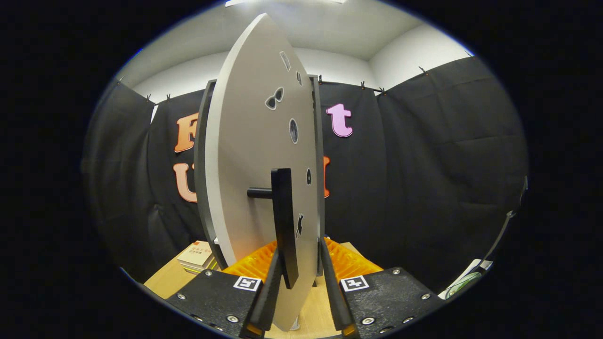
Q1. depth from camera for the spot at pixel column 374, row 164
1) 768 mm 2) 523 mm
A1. 1)

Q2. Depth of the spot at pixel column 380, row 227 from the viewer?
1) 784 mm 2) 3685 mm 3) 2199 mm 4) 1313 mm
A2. 1)

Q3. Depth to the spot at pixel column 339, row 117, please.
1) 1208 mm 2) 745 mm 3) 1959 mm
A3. 2)

